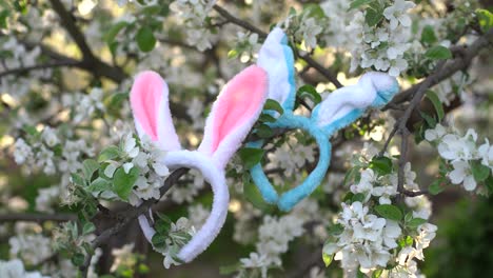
Straight-line distance, the pink bunny ear headband seen at (212, 145) to the surface at (33, 157)? A rough figure will do.
0.5 meters.
Looking at this photo, what's the depth of the blossom cluster seen at (133, 165)?
(a) 1.0 meters
(b) 1.4 meters
(b)
Is the pink bunny ear headband seen at (212, 145) less than 0.7 meters away from where the picture was taken?
(a) Yes
(b) No
(b)
Say the depth of the white fuzzy bunny ear seen at (234, 114).
(a) 1.5 meters
(b) 0.7 meters
(c) 2.9 meters
(a)
How far does the camera sit from the blue fuzzy bunny ear seen at (354, 101)?
(a) 0.8 meters
(b) 1.5 meters
(b)
